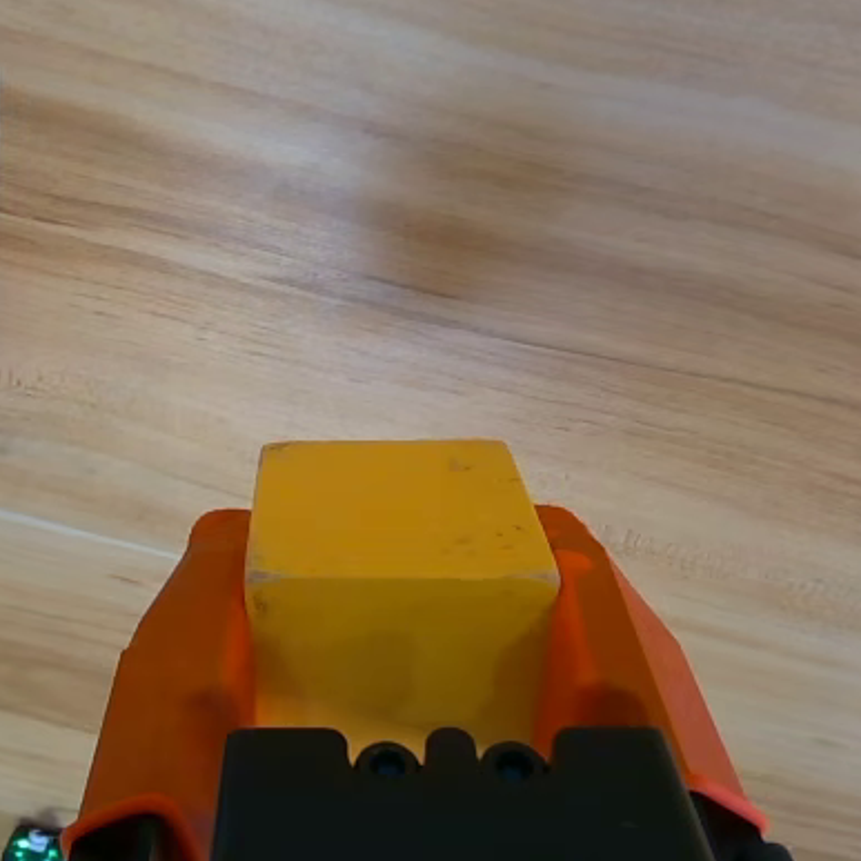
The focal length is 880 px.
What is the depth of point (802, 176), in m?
0.200
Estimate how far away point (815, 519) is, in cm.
24.4
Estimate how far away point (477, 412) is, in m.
0.240
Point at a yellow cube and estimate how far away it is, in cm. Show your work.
Location: (403, 577)
Edge pixels: (248, 596), (555, 596)
Size in pixels = 555 − 248 = 307 px
Real size ≈ 4.2 cm
Distance = focal length × real size / size in pixels = 880 × 4.2 / 307 = 12.0 cm
